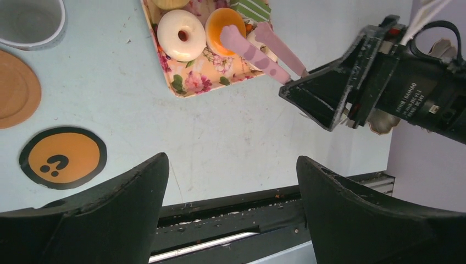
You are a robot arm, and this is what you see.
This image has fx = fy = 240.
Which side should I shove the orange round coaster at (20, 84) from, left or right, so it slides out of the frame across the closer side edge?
right

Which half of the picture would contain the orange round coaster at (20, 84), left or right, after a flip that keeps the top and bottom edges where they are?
right

